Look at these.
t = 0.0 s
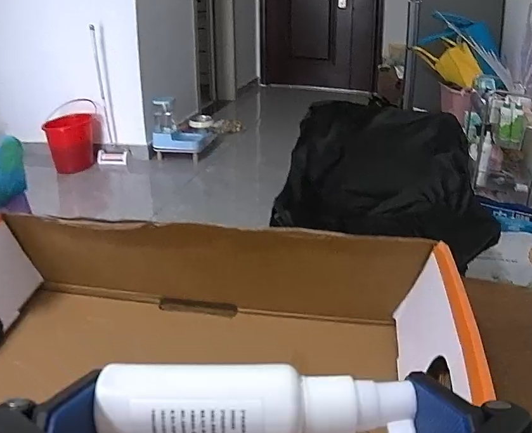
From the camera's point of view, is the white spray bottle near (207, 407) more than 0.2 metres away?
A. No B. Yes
A

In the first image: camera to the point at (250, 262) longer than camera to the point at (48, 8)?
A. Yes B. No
B

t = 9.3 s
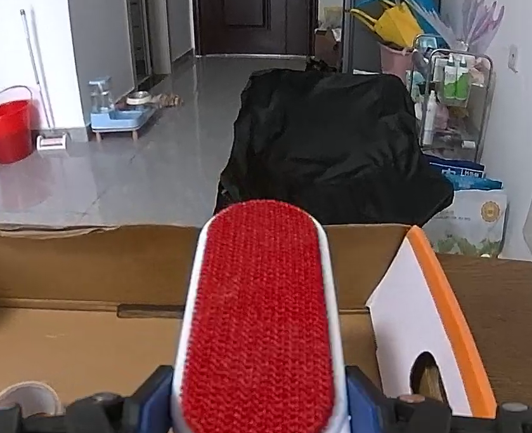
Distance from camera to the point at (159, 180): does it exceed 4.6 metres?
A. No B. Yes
A

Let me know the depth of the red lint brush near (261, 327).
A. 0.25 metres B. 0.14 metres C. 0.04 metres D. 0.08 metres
B

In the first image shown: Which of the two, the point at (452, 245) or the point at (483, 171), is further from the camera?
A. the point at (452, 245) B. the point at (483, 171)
B

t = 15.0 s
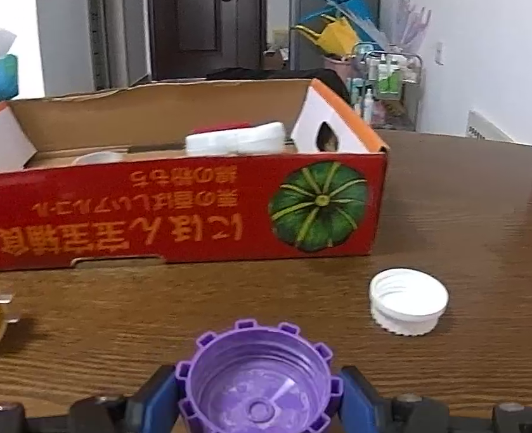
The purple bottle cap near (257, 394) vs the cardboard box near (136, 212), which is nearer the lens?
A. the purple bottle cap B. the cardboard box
A

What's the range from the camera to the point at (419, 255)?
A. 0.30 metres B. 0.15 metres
A

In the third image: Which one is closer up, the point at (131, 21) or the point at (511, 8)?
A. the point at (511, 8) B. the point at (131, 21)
A

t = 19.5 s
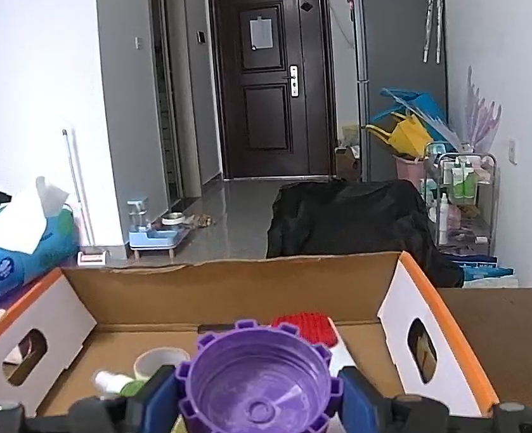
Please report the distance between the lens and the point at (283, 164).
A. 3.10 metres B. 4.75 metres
B

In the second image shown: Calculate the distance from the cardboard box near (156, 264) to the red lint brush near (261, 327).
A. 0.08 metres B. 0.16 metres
B

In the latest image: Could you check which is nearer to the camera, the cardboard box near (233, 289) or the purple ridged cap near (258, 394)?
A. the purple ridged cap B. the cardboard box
A

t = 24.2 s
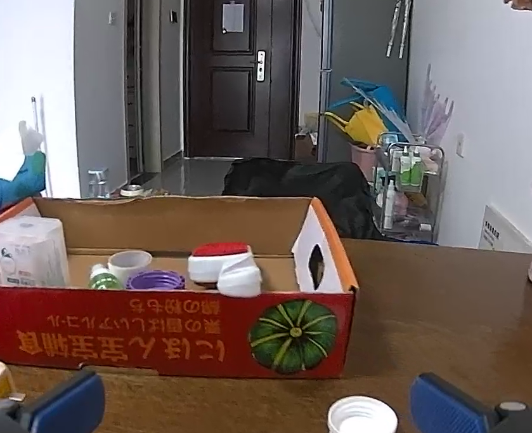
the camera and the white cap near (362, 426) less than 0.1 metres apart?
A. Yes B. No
B

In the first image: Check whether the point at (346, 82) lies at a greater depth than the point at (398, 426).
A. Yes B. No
A

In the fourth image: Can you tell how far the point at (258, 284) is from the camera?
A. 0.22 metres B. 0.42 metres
B

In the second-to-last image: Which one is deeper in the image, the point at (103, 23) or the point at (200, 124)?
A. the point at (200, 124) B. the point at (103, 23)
A

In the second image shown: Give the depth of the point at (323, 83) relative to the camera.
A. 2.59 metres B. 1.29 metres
B

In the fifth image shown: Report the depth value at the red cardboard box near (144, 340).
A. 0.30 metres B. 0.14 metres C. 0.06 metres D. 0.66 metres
A

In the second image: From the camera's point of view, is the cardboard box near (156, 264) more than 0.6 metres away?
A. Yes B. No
B

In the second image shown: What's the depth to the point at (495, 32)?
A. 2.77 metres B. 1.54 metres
B

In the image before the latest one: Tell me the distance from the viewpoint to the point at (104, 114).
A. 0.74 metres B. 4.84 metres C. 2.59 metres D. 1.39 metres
C

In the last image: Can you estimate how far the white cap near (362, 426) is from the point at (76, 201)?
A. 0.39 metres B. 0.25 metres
A

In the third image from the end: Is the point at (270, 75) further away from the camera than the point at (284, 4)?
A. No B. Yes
A

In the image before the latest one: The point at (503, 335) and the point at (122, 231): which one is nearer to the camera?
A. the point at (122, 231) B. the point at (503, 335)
B

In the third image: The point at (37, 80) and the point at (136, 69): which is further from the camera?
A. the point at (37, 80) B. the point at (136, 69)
B

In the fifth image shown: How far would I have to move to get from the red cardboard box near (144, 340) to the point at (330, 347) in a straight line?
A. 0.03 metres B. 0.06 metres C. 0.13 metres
C

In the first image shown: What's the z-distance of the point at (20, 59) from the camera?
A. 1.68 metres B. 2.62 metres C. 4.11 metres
B

